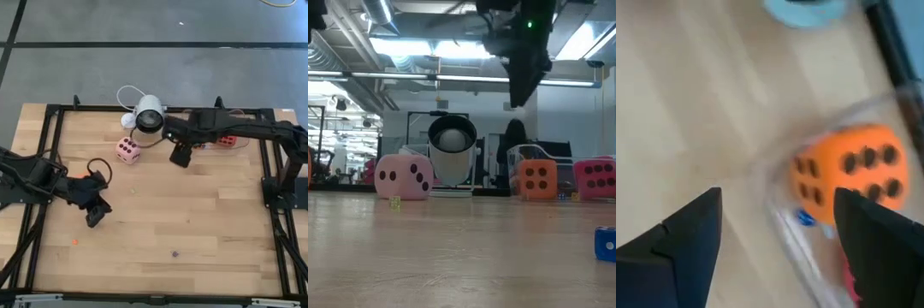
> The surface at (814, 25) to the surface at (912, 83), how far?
0.136 m
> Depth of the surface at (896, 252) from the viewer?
0.070 m
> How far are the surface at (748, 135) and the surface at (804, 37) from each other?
0.121 m
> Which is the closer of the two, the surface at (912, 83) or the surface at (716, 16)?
the surface at (716, 16)
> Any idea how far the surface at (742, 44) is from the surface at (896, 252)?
0.252 m
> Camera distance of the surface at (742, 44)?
0.275 m
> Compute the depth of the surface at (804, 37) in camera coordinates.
0.296 m
